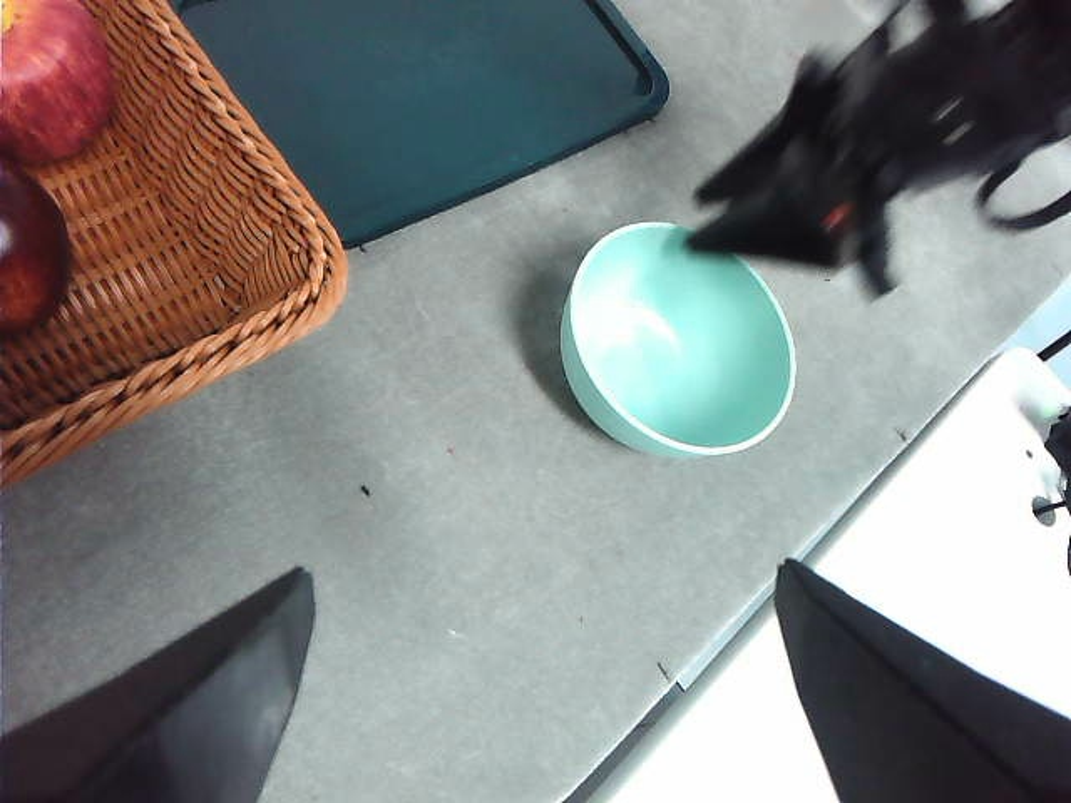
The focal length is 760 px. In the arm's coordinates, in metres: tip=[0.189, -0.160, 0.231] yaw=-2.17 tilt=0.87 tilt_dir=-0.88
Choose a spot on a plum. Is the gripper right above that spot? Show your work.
Plum: pixel (29, 250)
Going straight down, the gripper lands at: (386, 706)
Error right in the picture: about -0.142 m
Error up in the picture: about 0.135 m
Picture right, in the arm's axes = (cos(yaw), sin(yaw)) = (cos(-2.17), sin(-2.17)) = (-0.564, -0.826)
Picture up, in the arm's axes = (-sin(yaw), cos(yaw)) = (0.826, -0.564)
Move = error right * picture right + error up * picture up = -0.142 * (-0.564, -0.826) + 0.135 * (0.826, -0.564) = (0.192, 0.041) m
Goal = tip + move = (0.189, -0.160) + (0.192, 0.041) = (0.381, -0.119) m
Distance to move = sqrt(0.192^2 + 0.041^2) = 0.196 m
Lined up (within 0.02 m)? 0.196 >= 0.02, so no
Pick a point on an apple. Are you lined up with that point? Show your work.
Apple: pixel (54, 74)
Going straight down, the gripper lands at: (386, 706)
Error right in the picture: about -0.150 m
Error up in the picture: about 0.203 m
Picture right, in the arm's axes = (cos(yaw), sin(yaw)) = (cos(-2.17), sin(-2.17)) = (-0.564, -0.826)
Picture up, in the arm's axes = (-sin(yaw), cos(yaw)) = (0.826, -0.564)
Move = error right * picture right + error up * picture up = -0.150 * (-0.564, -0.826) + 0.203 * (0.826, -0.564) = (0.252, 0.009) m
Goal = tip + move = (0.189, -0.160) + (0.252, 0.009) = (0.441, -0.151) m
Distance to move = sqrt(0.252^2 + 0.009^2) = 0.252 m
Lined up (within 0.02 m)? 0.252 >= 0.02, so no
